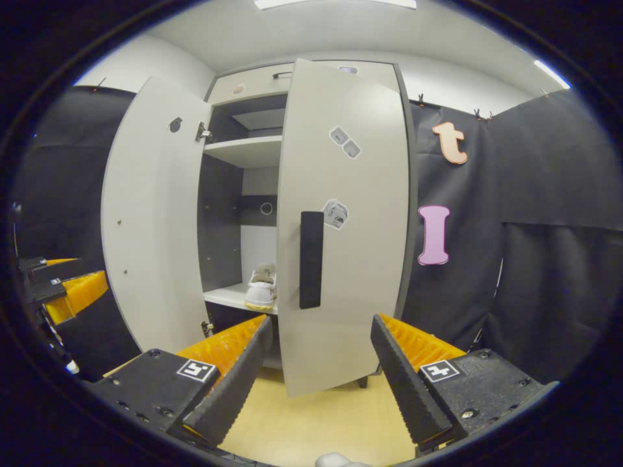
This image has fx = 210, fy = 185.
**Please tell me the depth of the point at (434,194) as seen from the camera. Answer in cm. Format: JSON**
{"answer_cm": 88.3}

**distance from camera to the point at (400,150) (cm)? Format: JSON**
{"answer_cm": 36.2}

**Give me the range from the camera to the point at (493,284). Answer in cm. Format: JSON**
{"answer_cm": 80.8}

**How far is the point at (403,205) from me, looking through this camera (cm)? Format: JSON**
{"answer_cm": 37.5}

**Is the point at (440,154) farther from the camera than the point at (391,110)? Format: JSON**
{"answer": true}

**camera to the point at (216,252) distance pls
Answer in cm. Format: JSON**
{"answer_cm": 57.5}

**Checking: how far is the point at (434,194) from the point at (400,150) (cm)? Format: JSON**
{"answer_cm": 67.6}

